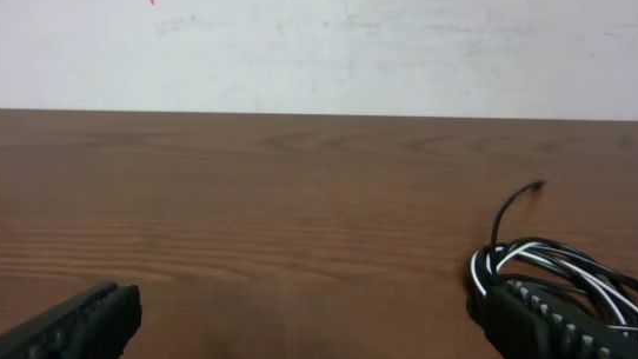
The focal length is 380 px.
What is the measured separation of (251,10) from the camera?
528 millimetres

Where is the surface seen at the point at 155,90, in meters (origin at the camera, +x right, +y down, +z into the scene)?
(-0.251, -0.138, 0.582)

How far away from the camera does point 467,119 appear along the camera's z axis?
631 mm

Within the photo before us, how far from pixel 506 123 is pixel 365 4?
0.301 metres

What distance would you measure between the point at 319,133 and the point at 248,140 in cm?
10.3

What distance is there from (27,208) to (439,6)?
56.7 centimetres

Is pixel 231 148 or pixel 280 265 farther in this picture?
pixel 231 148

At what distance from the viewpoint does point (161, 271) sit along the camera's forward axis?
0.323 meters

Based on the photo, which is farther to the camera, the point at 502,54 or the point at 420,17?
the point at 502,54

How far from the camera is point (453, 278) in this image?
13.09 inches

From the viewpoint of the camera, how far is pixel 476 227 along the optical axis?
39.2cm

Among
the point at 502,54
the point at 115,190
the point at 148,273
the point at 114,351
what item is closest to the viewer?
the point at 114,351

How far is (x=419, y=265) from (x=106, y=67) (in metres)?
0.521

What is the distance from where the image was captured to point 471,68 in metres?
0.591

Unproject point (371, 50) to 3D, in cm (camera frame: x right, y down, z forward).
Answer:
(7.8, -19.3, 56.6)

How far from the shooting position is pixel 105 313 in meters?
0.084

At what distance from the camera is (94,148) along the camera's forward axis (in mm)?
492

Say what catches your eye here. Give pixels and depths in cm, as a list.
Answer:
- white wall (312, 27): 54.5 cm
